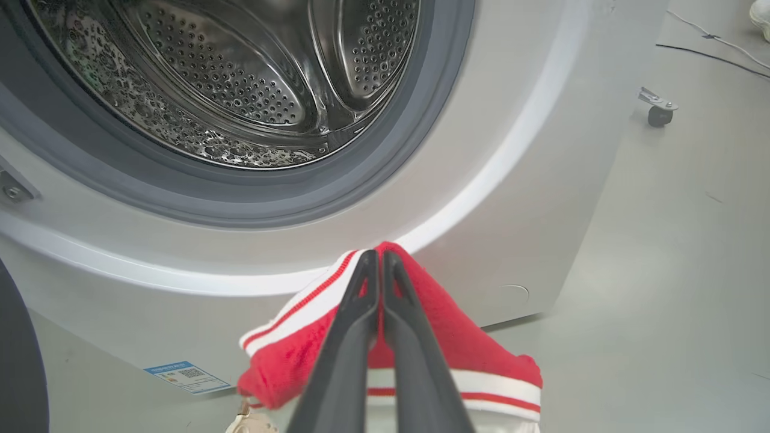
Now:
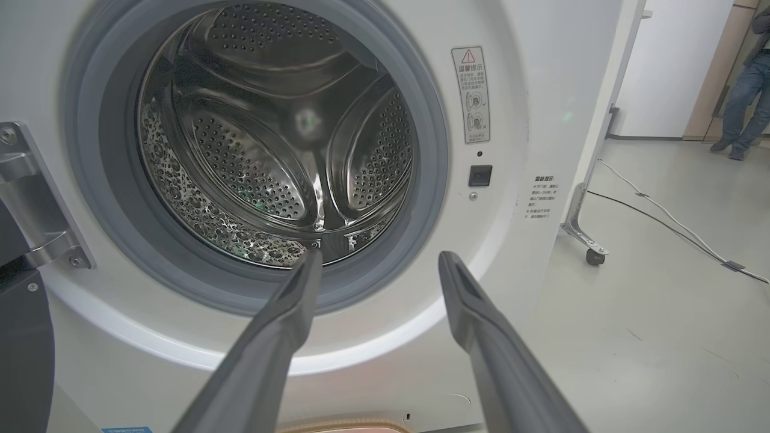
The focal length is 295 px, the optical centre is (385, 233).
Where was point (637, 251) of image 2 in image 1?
[711, 103]
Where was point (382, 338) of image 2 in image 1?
[416, 230]
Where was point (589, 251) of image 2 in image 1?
[653, 109]
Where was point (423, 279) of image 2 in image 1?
[460, 140]
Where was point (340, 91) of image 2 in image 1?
out of view
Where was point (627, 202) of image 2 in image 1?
[692, 48]
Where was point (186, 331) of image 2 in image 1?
[181, 256]
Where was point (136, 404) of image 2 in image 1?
[162, 340]
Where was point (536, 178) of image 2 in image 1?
out of view
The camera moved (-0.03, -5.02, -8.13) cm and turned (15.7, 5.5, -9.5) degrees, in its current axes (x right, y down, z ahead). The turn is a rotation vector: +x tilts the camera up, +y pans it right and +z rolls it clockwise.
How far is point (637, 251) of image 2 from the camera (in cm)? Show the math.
Same point in image 1: (711, 103)
Lens distortion: too large to triangulate
Depth by eye: about 102.7 cm
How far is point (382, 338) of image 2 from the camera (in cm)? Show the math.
Same point in image 1: (416, 230)
Lens distortion: small
Without the rotation = (416, 230) rotated by (-15.7, -5.5, 9.5) degrees = (381, 315)
Disparity in y = 315 - 338 = -23 px
Pixels from centre = 315 - 233 = 82 px
Depth = (focal length * move down - pixels from centre * move ahead) / disparity = (295 * (-5.02) - 82 * (-8.13)) / (-23) = (-1480.9 - (-666.66)) / (-23) = -814.24 / (-23) = 35.4 cm
